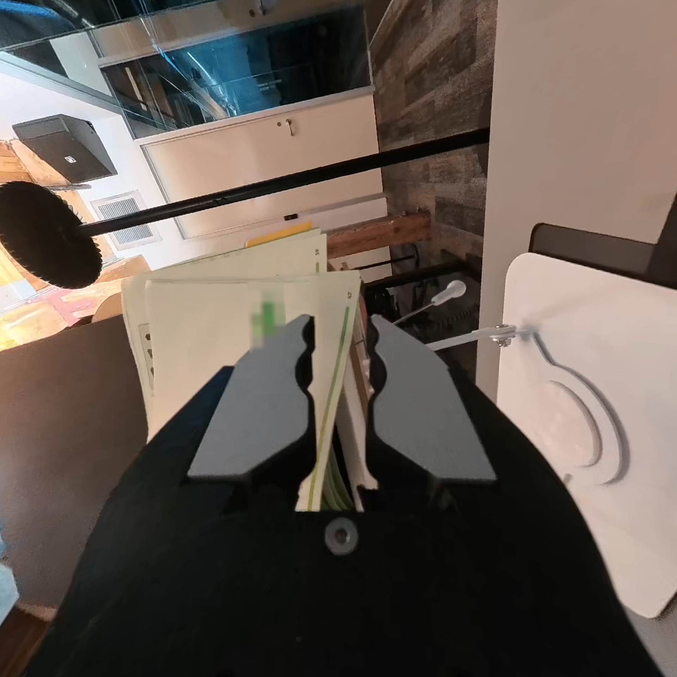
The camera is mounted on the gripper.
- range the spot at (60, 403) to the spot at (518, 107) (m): 0.45
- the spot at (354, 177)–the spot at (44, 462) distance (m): 3.54
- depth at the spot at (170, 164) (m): 2.96
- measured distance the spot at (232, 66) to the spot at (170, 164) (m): 1.18
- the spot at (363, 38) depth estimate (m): 2.77
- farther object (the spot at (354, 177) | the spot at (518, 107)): spot at (354, 177)
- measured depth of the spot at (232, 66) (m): 2.89
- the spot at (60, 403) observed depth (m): 0.27
